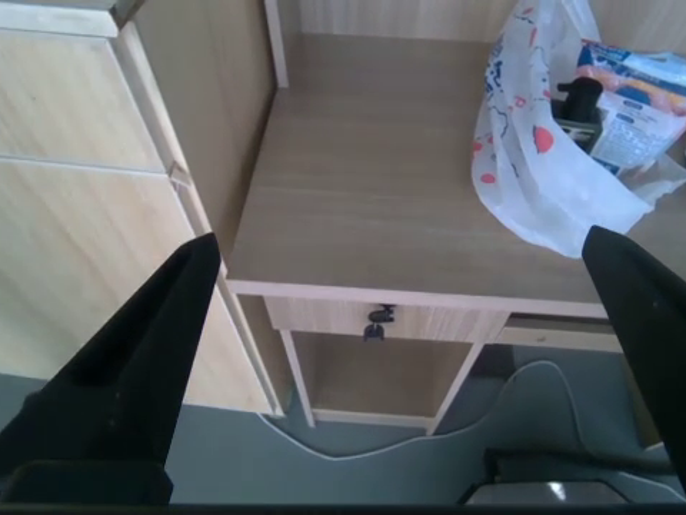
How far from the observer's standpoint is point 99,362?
0.281 ft

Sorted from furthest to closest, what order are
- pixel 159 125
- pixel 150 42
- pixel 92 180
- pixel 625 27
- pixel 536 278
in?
1. pixel 625 27
2. pixel 536 278
3. pixel 92 180
4. pixel 159 125
5. pixel 150 42

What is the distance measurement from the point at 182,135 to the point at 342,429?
0.816 meters

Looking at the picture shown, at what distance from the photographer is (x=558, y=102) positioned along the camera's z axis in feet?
1.645

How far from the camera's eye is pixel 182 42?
39.8cm

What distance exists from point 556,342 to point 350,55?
0.491 metres

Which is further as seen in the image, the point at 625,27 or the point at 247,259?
the point at 625,27

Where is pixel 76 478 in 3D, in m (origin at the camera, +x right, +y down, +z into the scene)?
(-0.038, 0.031, 0.067)

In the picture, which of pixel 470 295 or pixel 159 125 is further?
pixel 470 295

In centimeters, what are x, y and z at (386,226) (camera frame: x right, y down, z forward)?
(4.6, -3.3, 52.0)

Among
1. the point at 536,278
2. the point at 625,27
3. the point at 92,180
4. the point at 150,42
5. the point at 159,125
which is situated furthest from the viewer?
the point at 625,27

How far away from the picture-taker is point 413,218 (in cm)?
52.6

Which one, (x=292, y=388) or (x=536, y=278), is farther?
(x=292, y=388)

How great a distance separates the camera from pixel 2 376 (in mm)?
1163

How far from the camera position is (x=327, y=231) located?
0.518 meters

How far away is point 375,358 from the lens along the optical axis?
1036 mm

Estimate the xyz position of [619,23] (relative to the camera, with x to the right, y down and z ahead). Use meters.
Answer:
(0.395, -0.334, 0.676)

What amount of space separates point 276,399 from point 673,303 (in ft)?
3.057

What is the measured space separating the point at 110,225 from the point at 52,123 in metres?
0.132

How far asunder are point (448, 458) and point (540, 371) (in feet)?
1.035

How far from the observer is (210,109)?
471mm

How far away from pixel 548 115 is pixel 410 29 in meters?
0.325

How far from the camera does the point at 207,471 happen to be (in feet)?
3.341
